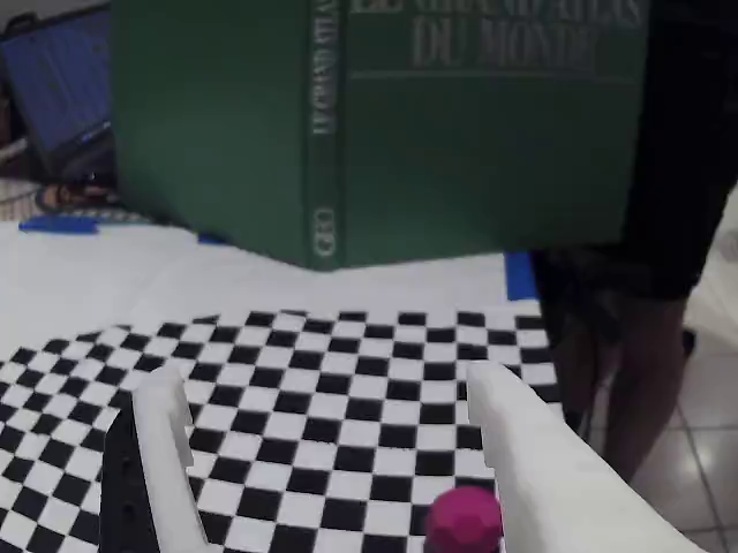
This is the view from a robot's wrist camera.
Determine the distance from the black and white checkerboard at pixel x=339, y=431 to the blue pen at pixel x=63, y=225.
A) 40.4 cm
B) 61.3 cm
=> A
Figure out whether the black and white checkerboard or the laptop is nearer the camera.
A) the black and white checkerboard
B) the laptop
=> A
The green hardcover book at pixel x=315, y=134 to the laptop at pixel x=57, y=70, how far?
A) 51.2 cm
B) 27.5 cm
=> A
